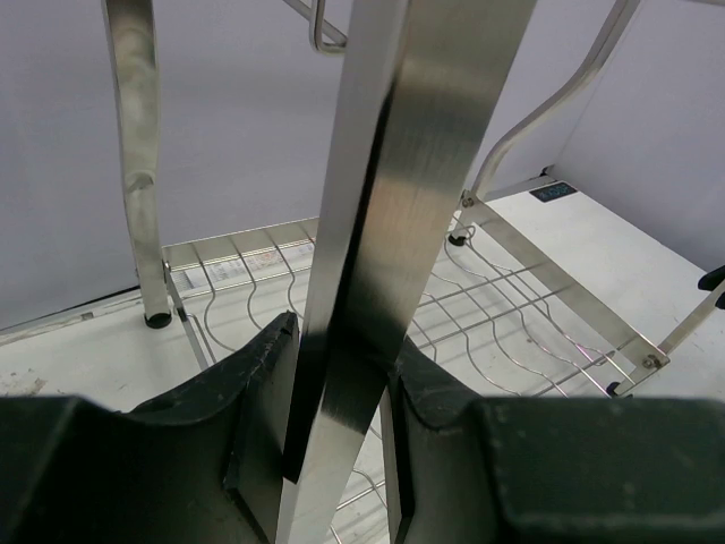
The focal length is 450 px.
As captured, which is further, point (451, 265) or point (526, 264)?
point (451, 265)

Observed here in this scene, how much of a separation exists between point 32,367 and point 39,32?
251mm

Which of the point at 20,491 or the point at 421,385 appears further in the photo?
the point at 421,385

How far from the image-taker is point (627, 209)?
0.773m

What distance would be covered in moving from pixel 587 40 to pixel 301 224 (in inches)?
20.83

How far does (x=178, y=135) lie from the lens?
391 mm

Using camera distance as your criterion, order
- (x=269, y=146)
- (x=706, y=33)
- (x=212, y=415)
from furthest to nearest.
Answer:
(x=706, y=33)
(x=269, y=146)
(x=212, y=415)

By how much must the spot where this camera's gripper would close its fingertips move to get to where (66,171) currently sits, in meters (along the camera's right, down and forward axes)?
(-0.223, -0.100, 0.199)

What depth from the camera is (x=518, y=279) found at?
0.565 m

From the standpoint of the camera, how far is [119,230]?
0.410 m

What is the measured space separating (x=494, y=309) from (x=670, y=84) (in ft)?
1.609

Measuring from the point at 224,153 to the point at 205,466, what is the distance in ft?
1.346

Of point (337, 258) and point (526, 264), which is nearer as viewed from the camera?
point (337, 258)

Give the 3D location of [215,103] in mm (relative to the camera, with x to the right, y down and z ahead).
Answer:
(-123, -153, 393)

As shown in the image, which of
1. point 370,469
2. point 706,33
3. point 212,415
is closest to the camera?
point 212,415

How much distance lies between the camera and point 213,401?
0.077m

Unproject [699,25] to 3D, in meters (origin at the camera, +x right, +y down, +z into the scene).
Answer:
(0.492, -0.357, 0.628)

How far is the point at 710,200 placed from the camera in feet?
2.212

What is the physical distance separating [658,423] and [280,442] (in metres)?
0.098

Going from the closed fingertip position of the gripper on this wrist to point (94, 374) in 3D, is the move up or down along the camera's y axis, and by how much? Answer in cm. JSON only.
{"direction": "down", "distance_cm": 6.4}

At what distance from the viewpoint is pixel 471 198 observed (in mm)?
545

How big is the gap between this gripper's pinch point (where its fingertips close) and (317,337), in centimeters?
6.7

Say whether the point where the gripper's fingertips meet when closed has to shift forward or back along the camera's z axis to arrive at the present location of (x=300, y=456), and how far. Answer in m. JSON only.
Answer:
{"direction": "back", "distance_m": 0.044}

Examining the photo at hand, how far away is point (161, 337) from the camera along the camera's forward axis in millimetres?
402

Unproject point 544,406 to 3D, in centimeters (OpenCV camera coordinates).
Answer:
(1.5, 1.0, 3.4)

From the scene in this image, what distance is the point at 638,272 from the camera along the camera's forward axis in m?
0.628

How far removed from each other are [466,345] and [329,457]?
37.8 cm
